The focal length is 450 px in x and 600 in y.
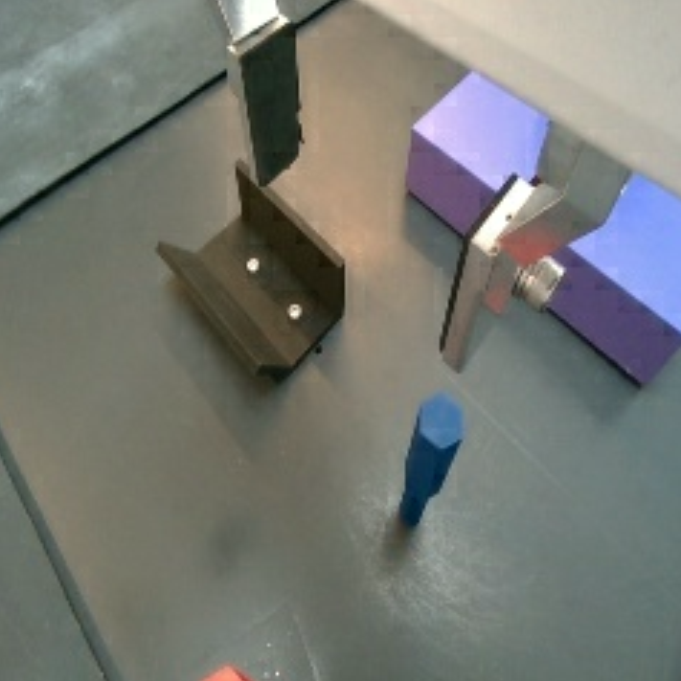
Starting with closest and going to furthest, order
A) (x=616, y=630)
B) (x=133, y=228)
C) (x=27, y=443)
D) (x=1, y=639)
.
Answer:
(x=1, y=639), (x=616, y=630), (x=27, y=443), (x=133, y=228)

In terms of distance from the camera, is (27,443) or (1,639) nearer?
(1,639)

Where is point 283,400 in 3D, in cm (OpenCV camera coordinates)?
(-4.2, 3.3, 32.7)

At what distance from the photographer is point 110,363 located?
339 millimetres

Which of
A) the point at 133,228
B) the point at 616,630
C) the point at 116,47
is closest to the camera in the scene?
the point at 616,630

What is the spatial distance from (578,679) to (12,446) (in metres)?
0.380

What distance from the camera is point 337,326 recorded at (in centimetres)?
35.6

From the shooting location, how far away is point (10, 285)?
36.9 centimetres

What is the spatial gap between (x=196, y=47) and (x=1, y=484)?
36.7 centimetres

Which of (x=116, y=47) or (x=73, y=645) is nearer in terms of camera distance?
(x=73, y=645)

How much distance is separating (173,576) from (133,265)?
0.203 metres

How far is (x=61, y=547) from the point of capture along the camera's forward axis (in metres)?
0.282

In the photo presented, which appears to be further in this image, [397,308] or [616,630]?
[397,308]

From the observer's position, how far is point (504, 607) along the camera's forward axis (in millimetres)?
271

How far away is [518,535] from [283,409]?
170 millimetres

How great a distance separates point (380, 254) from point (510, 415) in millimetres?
145

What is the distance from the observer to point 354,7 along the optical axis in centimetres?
56.3

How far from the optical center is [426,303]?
1.205 ft

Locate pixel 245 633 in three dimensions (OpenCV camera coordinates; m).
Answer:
(-0.056, 0.130, 0.263)

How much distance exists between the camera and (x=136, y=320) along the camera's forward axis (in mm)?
356

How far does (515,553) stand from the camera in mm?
285

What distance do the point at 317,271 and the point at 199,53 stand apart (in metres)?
0.273

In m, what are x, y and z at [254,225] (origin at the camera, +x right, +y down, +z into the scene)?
(-0.075, -0.075, 0.386)
